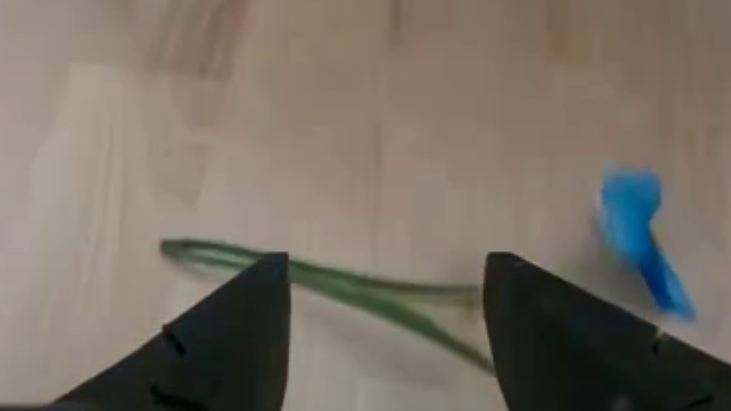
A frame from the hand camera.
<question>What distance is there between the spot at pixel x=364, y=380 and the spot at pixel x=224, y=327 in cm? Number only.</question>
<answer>8.1</answer>
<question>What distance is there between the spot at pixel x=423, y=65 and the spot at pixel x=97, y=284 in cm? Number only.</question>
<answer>11.1</answer>
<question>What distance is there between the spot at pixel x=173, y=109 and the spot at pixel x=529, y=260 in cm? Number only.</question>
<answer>10.5</answer>
